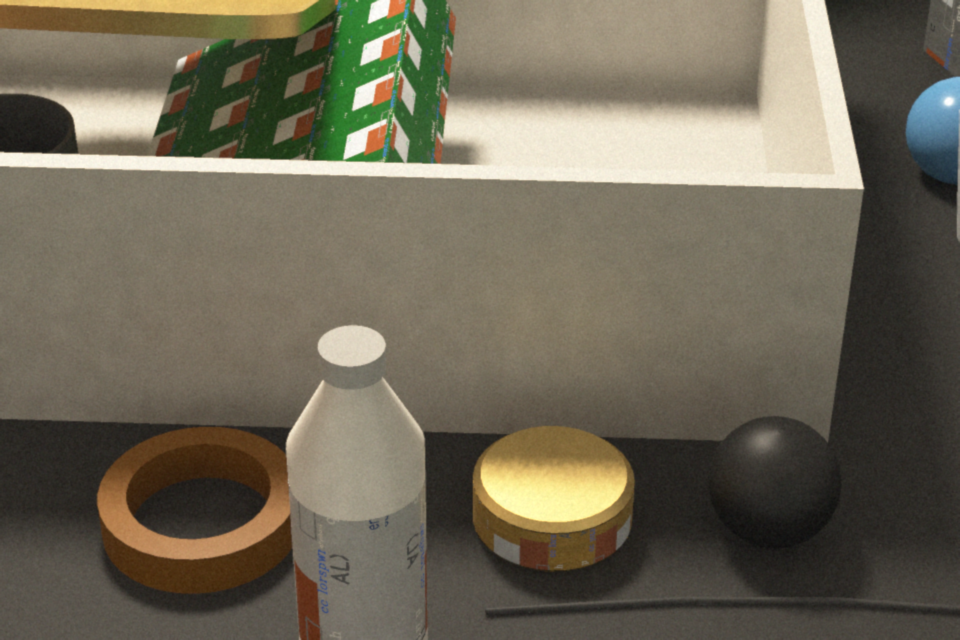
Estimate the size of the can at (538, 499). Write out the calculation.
Physical size: about 8.3 cm
Edges: (473, 499), (632, 499)
Size in pixels = 632 - 473 = 159 px
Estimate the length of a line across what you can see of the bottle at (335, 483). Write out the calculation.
Physical size: about 6.2 cm
Edges: (288, 485), (424, 482)
Size in pixels = sqrt((424 - 288)^2 + (485 - 482)^2) = 136 px
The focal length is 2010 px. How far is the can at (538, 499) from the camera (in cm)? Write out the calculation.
Depth = focal length * physical size / size in pixels = 2010 * 8.3 / 159 = 104.9 cm
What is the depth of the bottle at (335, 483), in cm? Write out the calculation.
Depth = focal length * physical size / size in pixels = 2010 * 6.2 / 136 = 91.6 cm
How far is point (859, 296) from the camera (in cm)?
124.3
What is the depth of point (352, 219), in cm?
105.2
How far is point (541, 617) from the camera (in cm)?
101.7
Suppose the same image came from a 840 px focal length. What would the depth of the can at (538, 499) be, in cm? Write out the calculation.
Depth = focal length * physical size / size in pixels = 840 * 8.3 / 159 = 43.8 cm
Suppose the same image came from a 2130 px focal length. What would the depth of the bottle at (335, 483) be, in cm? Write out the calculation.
Depth = focal length * physical size / size in pixels = 2130 * 6.2 / 136 = 97.1 cm
